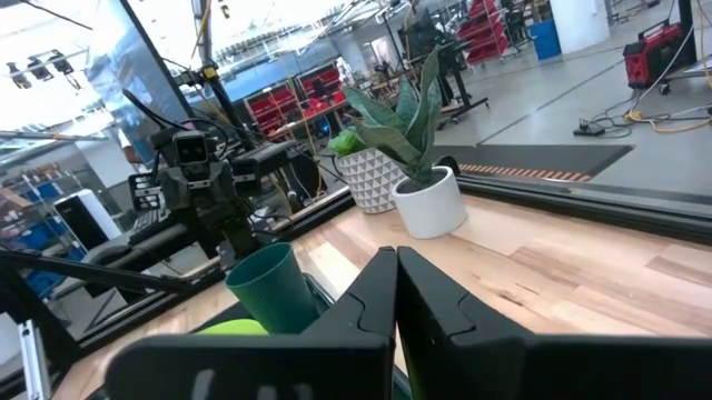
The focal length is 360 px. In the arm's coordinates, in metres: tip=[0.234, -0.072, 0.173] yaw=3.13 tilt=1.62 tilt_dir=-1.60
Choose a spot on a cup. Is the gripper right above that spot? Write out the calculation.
Cup: pixel (265, 282)
Going straight down, the gripper lands: below the image
Error right in the image ≈ -0.143 m
Error up in the image ≈ 0.210 m
Image right, in the arm's axes = (cos(yaw), sin(yaw)) = (cos(3.13), sin(3.13)) = (-1.000, 0.012)
Image up, in the arm's axes = (-sin(yaw), cos(yaw)) = (-0.012, -1.000)
Move = error right · image right + error up · image up = -0.143 · (-1.000, 0.012) + 0.210 · (-0.012, -1.000) = (0.140, -0.212) m
Target = tip + move = (0.234, -0.072) + (0.140, -0.212) = (0.374, -0.284) m
Length of the move = √(0.140² + (-0.212)²) = 0.254 m
Lined up (within 0.02 m)? 0.254 ≥ 0.02, so no
